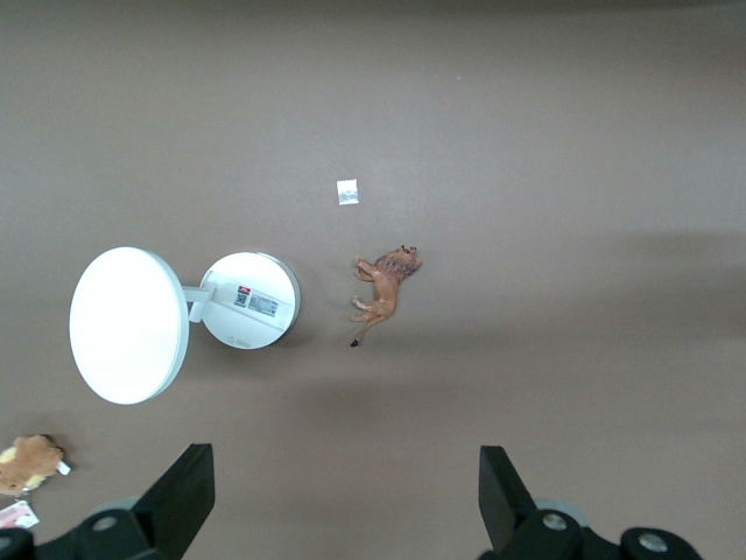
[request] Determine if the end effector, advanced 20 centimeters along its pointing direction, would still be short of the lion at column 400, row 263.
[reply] yes
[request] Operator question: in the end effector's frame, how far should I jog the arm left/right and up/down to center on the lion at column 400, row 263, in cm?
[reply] 3.8 centimeters right, then 5.5 centimeters up
